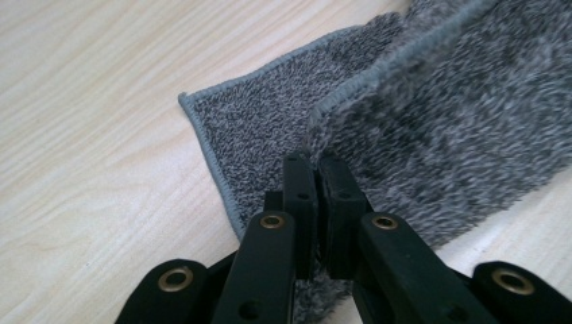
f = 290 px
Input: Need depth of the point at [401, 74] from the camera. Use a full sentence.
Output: The point at [401, 74] lies at roughly 0.114 m from the camera.
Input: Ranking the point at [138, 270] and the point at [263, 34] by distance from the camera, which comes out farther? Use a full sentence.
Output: In terms of distance to the camera, between the point at [138, 270] and the point at [263, 34] the larger belongs to the point at [263, 34].
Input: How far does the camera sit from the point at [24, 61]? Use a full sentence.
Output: The point at [24, 61] appears at a camera distance of 0.189 m.
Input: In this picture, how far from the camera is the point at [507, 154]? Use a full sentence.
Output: Relative to the camera, the point at [507, 154] sits at a depth of 0.121 m.
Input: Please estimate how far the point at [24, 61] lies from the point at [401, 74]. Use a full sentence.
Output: The real-world distance between the point at [24, 61] and the point at [401, 74] is approximately 0.230 m.
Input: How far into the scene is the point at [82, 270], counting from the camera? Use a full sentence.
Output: The estimated depth of the point at [82, 270] from the camera is 0.137 m.
